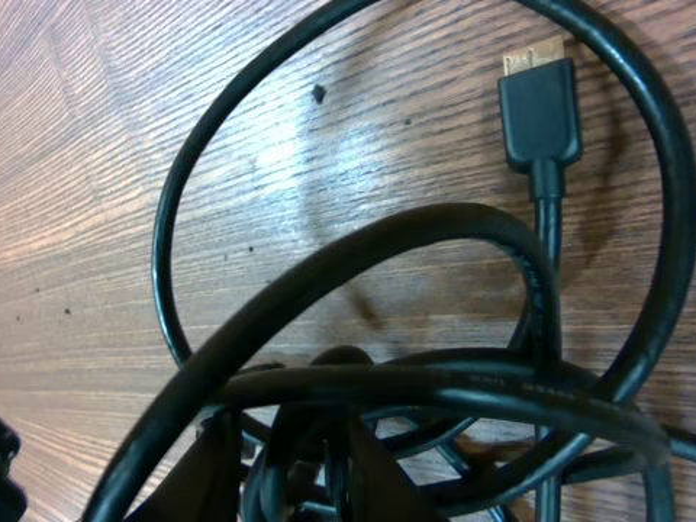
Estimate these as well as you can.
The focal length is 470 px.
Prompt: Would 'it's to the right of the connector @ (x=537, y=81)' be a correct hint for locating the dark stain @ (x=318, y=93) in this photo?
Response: no

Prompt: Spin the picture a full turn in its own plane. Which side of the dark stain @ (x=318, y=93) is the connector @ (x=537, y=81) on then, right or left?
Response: right

